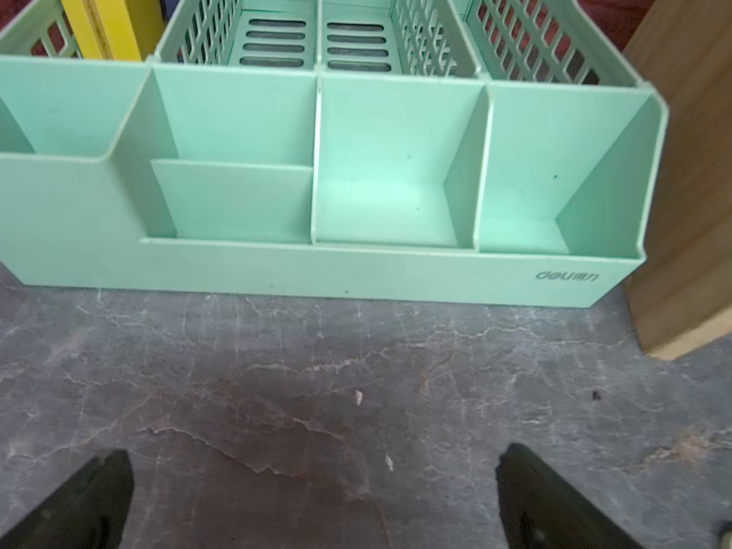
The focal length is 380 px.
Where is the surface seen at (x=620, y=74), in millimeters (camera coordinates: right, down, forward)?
(130, -98, 212)

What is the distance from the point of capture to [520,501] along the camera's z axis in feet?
0.306

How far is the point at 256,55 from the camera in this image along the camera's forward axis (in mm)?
325

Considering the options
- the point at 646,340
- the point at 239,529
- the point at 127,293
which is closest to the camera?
the point at 239,529

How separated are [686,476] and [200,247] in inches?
9.53

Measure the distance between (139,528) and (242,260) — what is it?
4.41 inches

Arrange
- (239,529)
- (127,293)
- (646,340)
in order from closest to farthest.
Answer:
(239,529), (127,293), (646,340)

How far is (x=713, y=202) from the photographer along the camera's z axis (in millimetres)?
202

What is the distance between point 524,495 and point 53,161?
17.5 centimetres

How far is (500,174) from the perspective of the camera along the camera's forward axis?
0.234m

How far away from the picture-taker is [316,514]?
0.534 ft

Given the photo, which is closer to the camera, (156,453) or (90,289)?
(156,453)

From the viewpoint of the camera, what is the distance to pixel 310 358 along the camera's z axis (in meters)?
0.197

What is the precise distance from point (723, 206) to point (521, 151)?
0.087 meters

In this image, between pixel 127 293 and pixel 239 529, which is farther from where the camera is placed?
pixel 127 293

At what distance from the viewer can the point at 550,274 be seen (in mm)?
209

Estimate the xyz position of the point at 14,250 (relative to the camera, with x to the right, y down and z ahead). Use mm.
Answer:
(-173, -10, 163)

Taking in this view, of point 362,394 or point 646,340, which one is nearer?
point 362,394

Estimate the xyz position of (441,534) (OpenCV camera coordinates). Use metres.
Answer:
(0.029, 0.099, 0.168)

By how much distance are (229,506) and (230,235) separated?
0.404 feet

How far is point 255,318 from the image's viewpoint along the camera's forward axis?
0.203 meters

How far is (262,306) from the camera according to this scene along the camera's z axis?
20.7cm

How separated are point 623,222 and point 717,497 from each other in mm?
120
